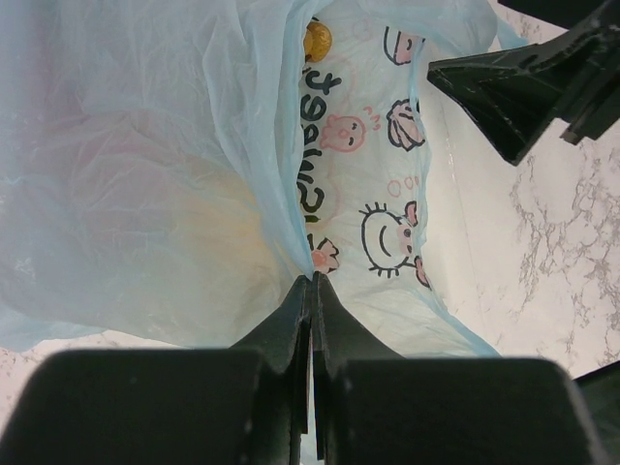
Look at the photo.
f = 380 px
Seen from the camera, of the spot at 521,258 and the spot at 48,79 the further one is the spot at 521,258.
In this image, the depth of the spot at 604,68 is roughly 17 cm.
In this image, the depth of the spot at 200,340 is roughly 32 cm.
Measured from the camera, the closer of the spot at 333,351 and the spot at 381,225 is the spot at 333,351.
The image puts the spot at 169,49 at a depth of 29 cm.
As the crow flies, the spot at 200,340 to the spot at 48,79 is 24 cm.
